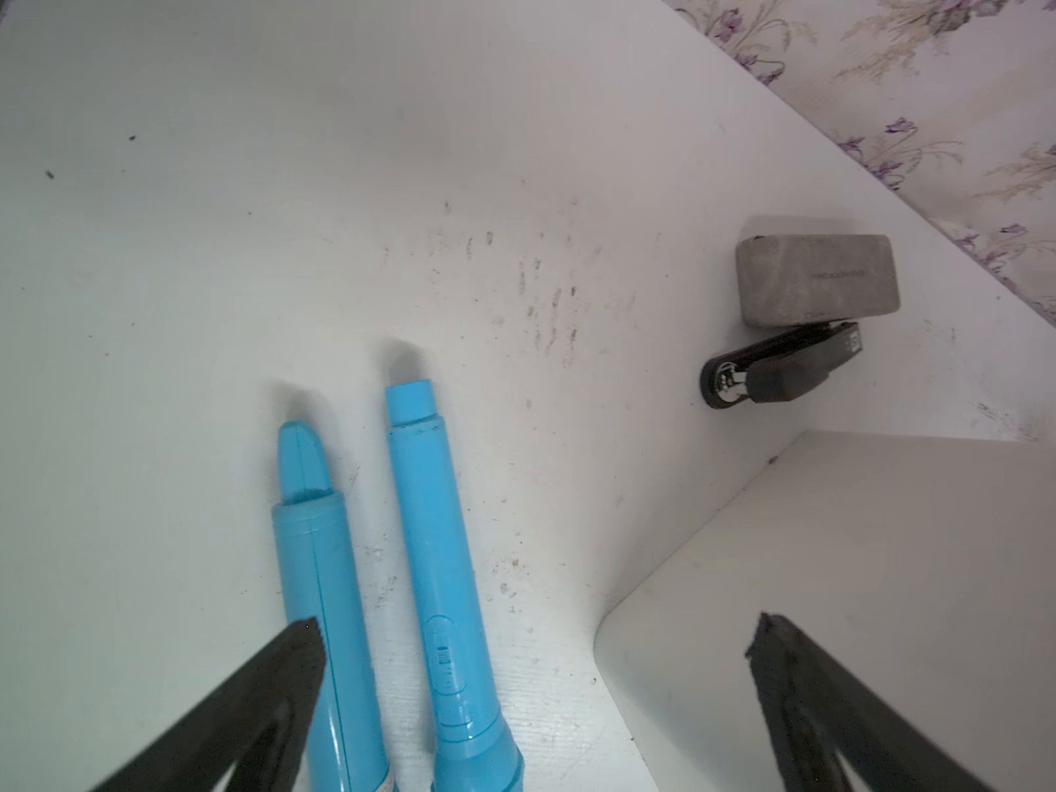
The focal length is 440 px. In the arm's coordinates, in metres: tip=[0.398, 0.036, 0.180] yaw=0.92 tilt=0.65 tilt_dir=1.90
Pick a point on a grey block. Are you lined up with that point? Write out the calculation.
Grey block: pixel (816, 278)
Spot straight below the gripper: (432, 513)
Gap right in the image ≈ 0.294 m
Gap up in the image ≈ 0.147 m
Image right, in the arm's axes = (cos(yaw), sin(yaw)) = (cos(0.92), sin(0.92)) = (0.606, 0.796)
Image up, in the arm's axes = (-sin(yaw), cos(yaw)) = (-0.796, 0.606)
Move = gap right × image right + gap up × image up = 0.294 × (0.606, 0.796) + 0.147 × (-0.796, 0.606) = (0.061, 0.323) m
Target = tip + move = (0.398, 0.036) + (0.061, 0.323) = (0.459, 0.359) m
Distance to move = √(0.061² + 0.323²) = 0.329 m
Lined up (within 0.02 m)? 0.329 ≥ 0.02, so no
